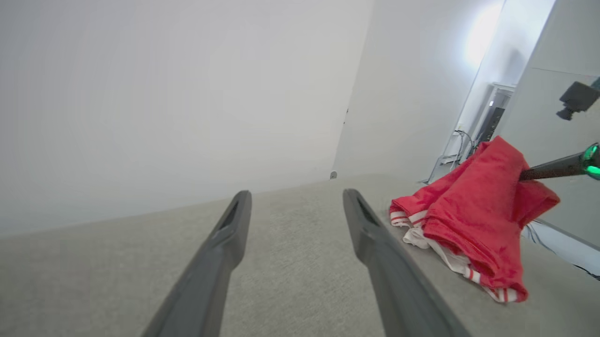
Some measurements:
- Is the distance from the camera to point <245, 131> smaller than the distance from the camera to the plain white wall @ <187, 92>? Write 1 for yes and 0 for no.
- 0
